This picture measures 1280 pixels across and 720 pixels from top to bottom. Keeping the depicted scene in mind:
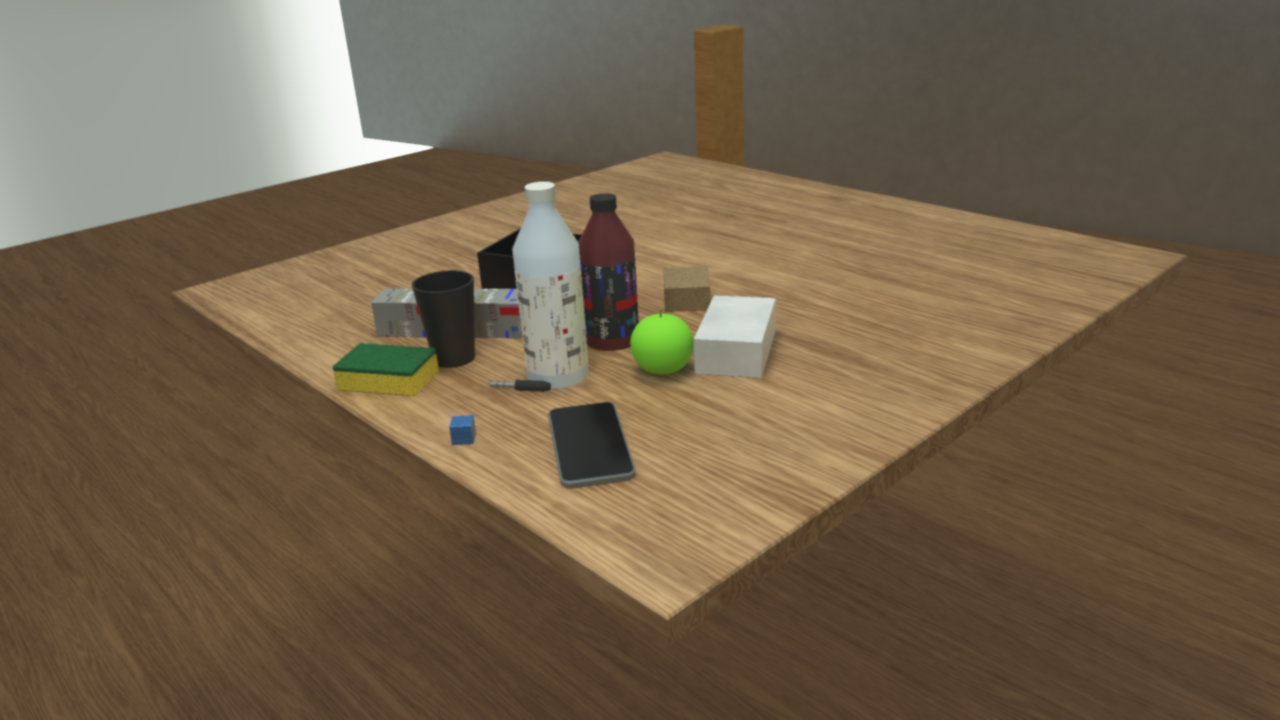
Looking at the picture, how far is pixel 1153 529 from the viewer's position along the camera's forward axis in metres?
2.221

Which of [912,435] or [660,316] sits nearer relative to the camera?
[912,435]

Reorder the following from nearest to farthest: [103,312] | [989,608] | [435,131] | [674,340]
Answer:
[674,340] < [989,608] < [103,312] < [435,131]

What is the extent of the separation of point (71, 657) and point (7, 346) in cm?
199.9

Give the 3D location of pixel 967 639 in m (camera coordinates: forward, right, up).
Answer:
(1.933, 0.653, -0.557)

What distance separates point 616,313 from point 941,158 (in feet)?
11.677

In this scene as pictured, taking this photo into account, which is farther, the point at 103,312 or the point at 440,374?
the point at 103,312

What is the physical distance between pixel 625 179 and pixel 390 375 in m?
0.864

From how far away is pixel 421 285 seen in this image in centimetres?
110.3

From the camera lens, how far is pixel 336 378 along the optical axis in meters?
1.061

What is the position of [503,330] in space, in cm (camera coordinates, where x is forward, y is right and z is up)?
(116.9, -16.5, 3.6)

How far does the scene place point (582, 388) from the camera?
3.426 feet

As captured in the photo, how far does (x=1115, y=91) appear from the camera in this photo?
3.797 m

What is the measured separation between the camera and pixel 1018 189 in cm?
415.1

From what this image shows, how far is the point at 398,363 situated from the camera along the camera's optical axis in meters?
1.053

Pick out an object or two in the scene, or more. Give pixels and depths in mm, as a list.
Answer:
- box (686,289): 1207 mm
- sponge (386,369): 1041 mm

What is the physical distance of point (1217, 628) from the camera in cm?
192.5

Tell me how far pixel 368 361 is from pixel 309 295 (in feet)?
1.085
